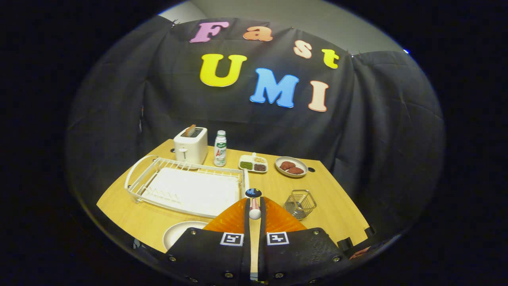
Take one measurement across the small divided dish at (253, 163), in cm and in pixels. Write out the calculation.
Actual span: about 15.3 cm
Edges: (239, 160), (267, 164)
Apparent span = sqrt((267 - 239)^2 + (164 - 160)^2) = 28 px
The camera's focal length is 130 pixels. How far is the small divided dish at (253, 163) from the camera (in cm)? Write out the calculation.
Depth = focal length * actual span / apparent span = 130 * 15.3 / 28 = 71.0 cm
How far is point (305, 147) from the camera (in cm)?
102.7
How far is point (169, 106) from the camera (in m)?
0.713
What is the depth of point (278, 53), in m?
0.715
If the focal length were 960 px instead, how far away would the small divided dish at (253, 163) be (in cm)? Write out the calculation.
Depth = focal length * actual span / apparent span = 960 * 15.3 / 28 = 524.6 cm
